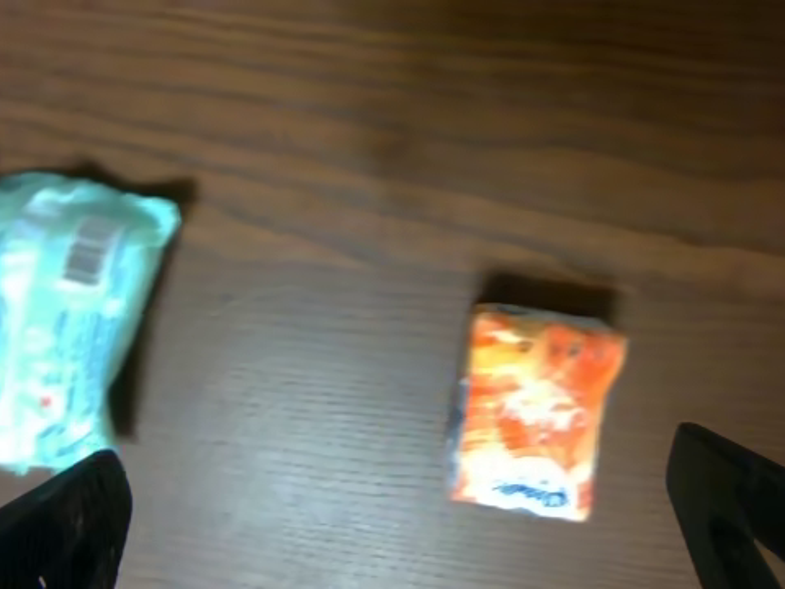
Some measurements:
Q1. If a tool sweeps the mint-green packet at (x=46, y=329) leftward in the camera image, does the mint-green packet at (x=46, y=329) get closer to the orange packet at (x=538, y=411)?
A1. no

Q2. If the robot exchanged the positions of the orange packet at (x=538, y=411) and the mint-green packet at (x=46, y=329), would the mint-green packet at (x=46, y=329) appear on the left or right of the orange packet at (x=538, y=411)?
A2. right

